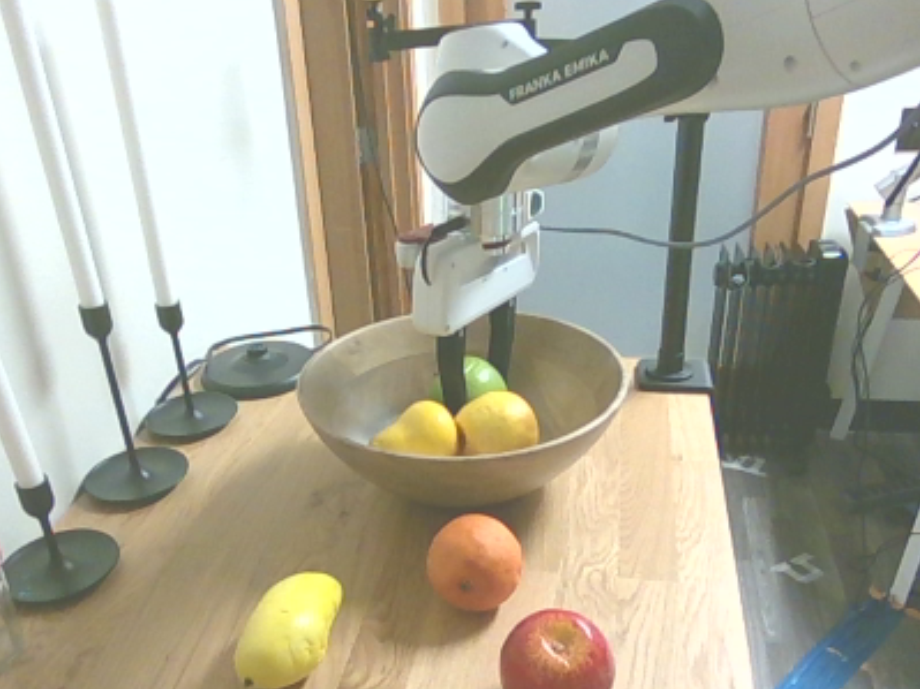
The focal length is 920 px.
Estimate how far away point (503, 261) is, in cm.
88.5
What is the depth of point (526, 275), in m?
0.93
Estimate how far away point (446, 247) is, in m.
0.80
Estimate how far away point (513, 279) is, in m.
0.91
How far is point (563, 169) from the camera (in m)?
0.73
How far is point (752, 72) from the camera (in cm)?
56.0
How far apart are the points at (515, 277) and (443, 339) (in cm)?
11.2
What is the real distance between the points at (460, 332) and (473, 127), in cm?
22.7
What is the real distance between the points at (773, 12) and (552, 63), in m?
0.14
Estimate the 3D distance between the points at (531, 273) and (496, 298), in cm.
7.7
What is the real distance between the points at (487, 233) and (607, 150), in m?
0.13
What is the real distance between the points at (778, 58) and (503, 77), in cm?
18.3
